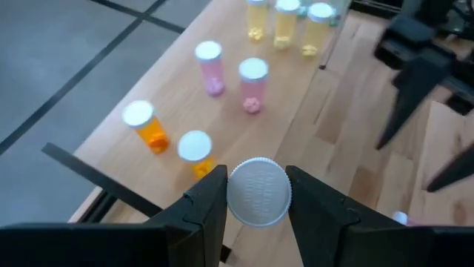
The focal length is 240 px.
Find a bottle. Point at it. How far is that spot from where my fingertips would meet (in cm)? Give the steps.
Where the fingertips would meet: pixel (260, 177), depth ≈ 11.0 cm
Bottle: pixel (258, 190), depth ≈ 9.4 cm
Ahead = object depth - fingertip depth = 9.4 - 11.0 = -1.6 cm
Right of the fingertips ≈ -0.2 cm
Down from the fingertips ≈ 0.3 cm
Distance = √(ahead² + right² + down²) = √((-1.6)² + (-0.2)² + 0.3²) = 1.6 cm
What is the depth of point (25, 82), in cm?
162.2
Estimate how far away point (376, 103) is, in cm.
45.1
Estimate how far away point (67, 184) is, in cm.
128.2
